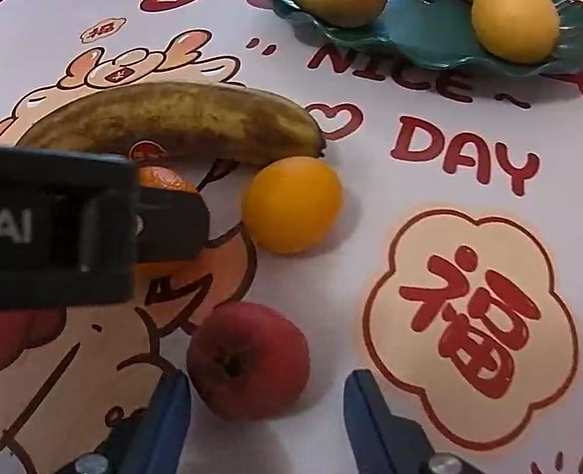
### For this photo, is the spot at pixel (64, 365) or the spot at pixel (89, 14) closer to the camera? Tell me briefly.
The spot at pixel (64, 365), I think.

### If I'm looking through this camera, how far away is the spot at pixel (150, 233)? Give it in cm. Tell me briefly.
Maybe 10.0 cm.

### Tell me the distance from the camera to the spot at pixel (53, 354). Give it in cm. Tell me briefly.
Close to 14.0 cm.

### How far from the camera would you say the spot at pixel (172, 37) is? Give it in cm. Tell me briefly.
27.1 cm.

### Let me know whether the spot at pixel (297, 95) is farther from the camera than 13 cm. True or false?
True

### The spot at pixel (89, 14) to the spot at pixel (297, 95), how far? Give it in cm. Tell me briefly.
Best guess: 24.2 cm.

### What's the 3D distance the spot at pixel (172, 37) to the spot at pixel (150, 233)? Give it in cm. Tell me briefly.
About 22.3 cm apart.

